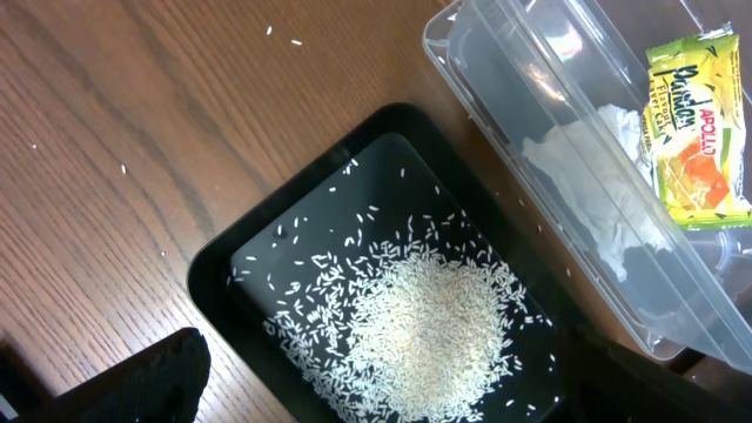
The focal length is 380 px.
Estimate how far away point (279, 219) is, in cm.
27.2
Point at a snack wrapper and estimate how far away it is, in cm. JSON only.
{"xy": [693, 115], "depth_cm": 25.4}
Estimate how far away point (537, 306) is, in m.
0.295
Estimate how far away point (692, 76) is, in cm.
24.6
